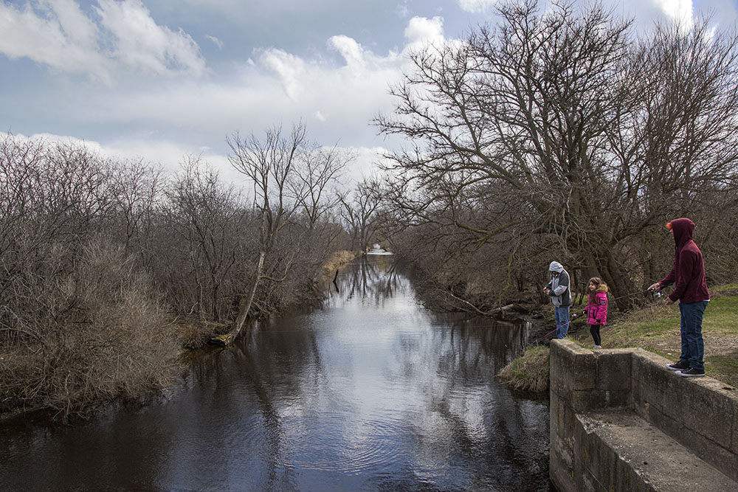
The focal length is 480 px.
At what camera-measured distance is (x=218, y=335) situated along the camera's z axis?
16984 millimetres

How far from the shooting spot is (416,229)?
48.8 feet

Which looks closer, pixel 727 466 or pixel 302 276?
pixel 727 466

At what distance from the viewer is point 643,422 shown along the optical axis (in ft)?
18.2

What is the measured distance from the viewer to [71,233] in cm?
1445

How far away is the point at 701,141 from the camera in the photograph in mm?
12258

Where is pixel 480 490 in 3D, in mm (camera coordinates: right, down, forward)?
(1645, 3595, 7004)

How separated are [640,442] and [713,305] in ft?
24.9

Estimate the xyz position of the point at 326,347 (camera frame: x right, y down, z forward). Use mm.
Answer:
(-1442, 3435, 16172)

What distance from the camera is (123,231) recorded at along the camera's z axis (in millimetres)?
20750

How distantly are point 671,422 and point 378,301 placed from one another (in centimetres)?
2213

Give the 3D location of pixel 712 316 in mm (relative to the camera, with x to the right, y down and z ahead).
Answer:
(6829, 1394, 9461)

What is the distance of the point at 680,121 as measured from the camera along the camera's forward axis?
1247 cm

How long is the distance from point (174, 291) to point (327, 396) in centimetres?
1059

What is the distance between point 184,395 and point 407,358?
249 inches

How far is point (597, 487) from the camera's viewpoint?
539cm

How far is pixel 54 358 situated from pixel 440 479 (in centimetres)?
832

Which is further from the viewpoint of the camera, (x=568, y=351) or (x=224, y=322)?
(x=224, y=322)

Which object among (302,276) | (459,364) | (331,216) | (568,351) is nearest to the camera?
(568,351)

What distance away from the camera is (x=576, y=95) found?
12992mm

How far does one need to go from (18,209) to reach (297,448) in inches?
434

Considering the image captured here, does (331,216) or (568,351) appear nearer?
(568,351)

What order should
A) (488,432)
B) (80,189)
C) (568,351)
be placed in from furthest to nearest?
(80,189)
(488,432)
(568,351)
